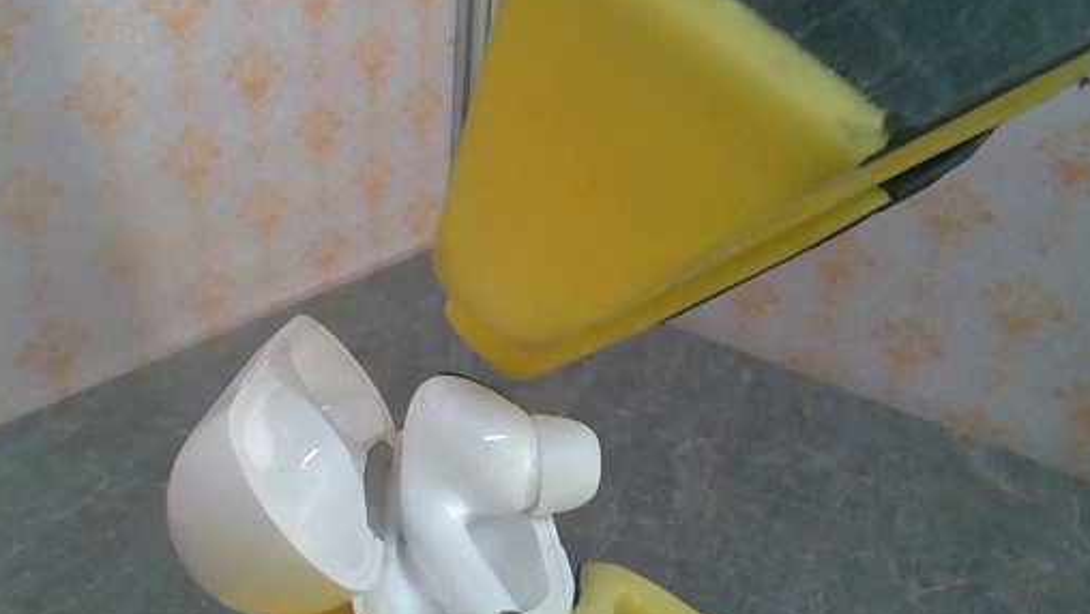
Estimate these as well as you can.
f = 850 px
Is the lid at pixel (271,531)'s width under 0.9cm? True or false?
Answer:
false
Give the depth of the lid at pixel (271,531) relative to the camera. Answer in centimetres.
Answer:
Looks like 7.0cm.
